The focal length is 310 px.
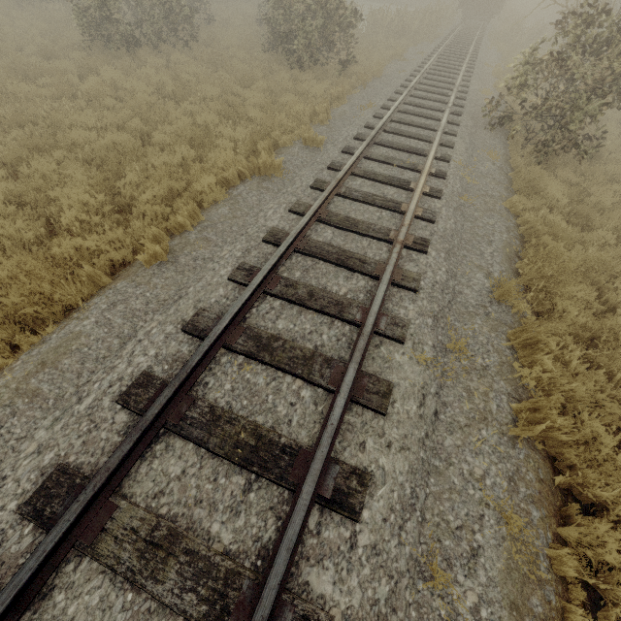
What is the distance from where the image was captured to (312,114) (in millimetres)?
9516

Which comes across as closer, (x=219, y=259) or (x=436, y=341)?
(x=436, y=341)

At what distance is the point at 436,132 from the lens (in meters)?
8.95

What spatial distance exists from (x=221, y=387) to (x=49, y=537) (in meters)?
1.61

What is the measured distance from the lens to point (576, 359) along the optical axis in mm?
4371

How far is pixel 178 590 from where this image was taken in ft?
7.18

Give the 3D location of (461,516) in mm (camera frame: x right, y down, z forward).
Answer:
(1370, 1872, 2818)

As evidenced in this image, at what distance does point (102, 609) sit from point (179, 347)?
84.6 inches

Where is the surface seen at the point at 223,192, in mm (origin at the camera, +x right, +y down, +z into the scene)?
(-1703, -2312, 6090)

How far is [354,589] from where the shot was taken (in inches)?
91.4

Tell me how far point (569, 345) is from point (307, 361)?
4.15 metres

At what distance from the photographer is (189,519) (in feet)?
8.22

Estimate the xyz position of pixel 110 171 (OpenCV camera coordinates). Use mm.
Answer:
(-4318, -3001, 6691)

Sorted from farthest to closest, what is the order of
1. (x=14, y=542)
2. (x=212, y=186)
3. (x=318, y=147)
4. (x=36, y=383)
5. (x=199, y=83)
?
(x=199, y=83) → (x=318, y=147) → (x=212, y=186) → (x=36, y=383) → (x=14, y=542)

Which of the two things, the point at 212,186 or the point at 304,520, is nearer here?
the point at 304,520

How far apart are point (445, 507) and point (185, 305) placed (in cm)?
359

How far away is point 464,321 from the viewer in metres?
4.40

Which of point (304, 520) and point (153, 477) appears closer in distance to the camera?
point (304, 520)

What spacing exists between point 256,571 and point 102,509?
1299 mm

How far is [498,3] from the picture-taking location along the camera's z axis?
80.5ft

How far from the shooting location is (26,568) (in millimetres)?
2066

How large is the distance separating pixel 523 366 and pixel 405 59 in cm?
1825

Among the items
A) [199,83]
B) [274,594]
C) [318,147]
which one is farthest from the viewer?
[199,83]
